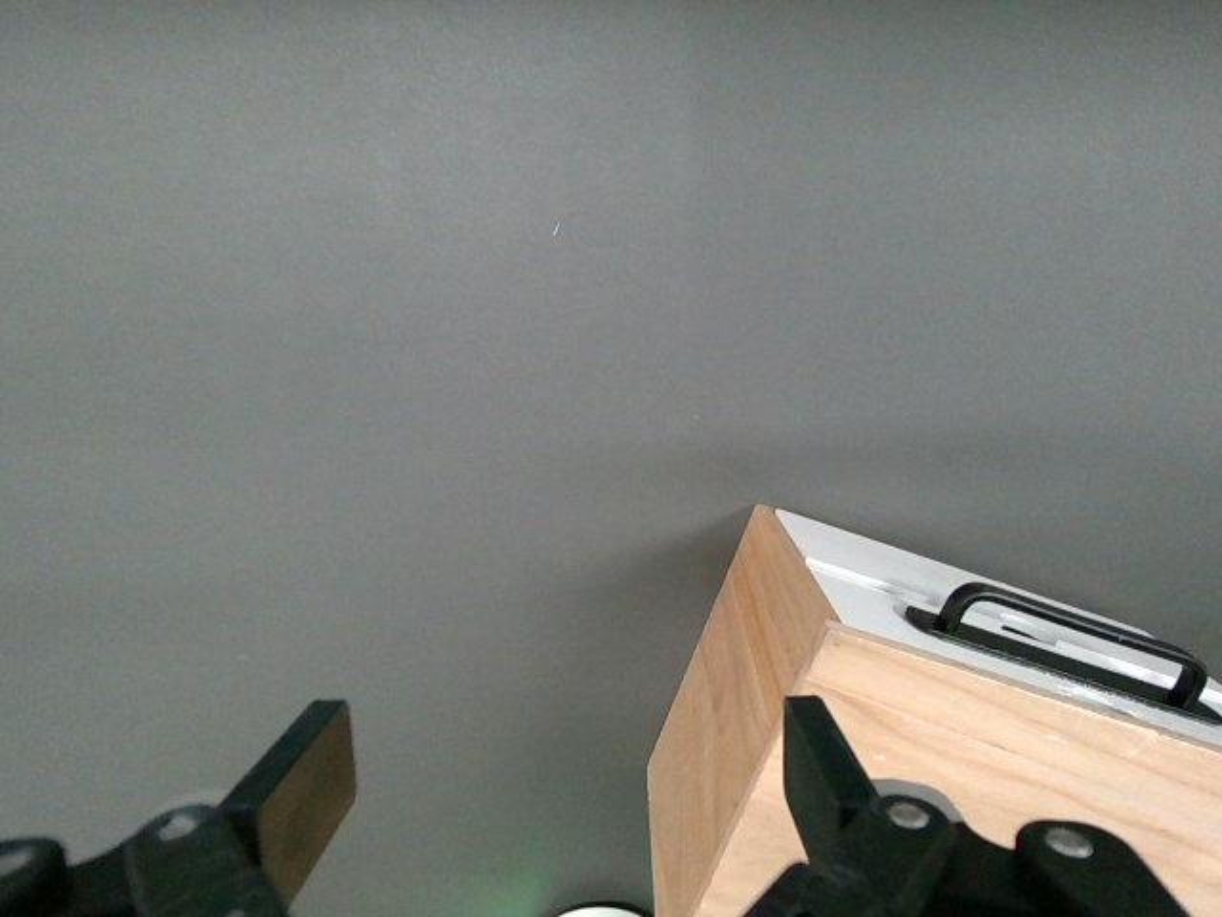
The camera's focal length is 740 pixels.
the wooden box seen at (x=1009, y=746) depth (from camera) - 0.396 metres.
